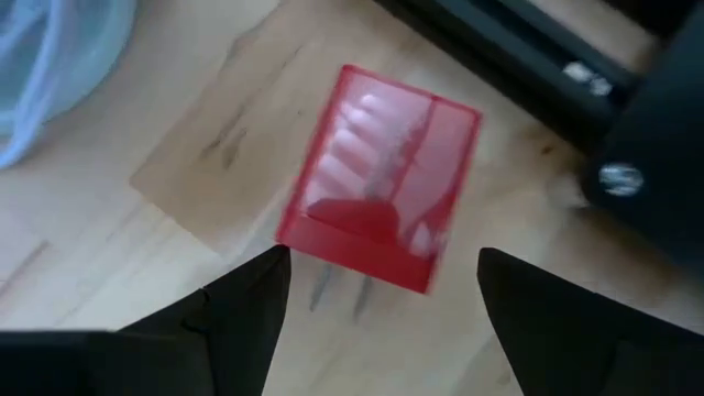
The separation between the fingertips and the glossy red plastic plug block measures 4.7cm.
